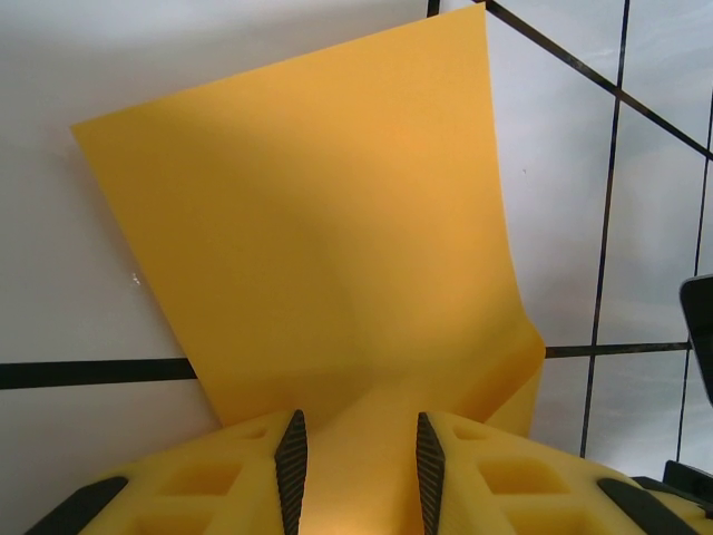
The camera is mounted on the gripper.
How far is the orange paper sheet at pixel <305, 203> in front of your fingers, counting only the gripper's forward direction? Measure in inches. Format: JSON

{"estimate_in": 0.8}

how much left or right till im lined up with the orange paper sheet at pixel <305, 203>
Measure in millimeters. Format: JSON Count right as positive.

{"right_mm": -12}

